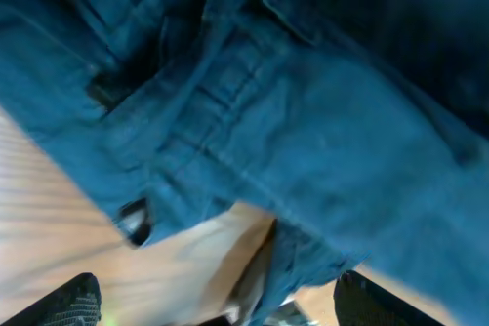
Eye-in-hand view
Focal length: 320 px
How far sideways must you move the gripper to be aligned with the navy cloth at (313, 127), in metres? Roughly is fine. right by 0.04
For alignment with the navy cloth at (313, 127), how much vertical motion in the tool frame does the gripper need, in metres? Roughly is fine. up by 0.03
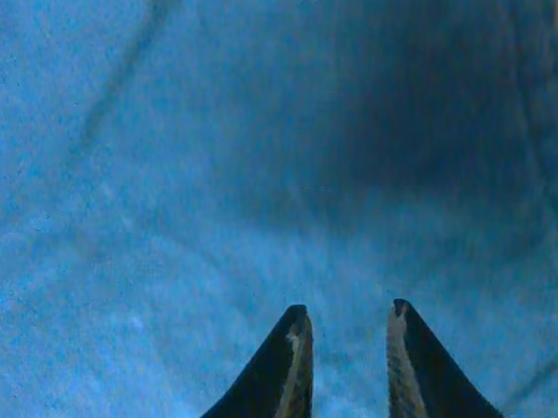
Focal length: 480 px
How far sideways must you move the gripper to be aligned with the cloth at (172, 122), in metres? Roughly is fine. left by 0.06
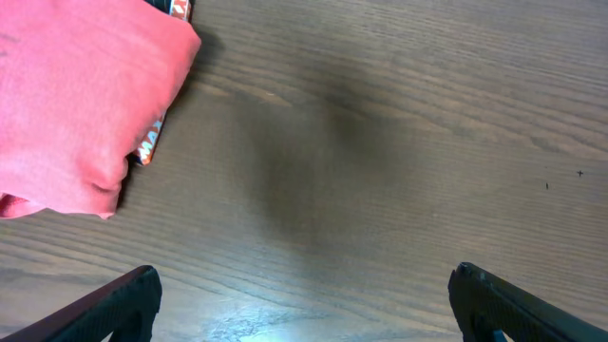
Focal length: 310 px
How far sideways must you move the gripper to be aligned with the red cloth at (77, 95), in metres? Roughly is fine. left by 0.17
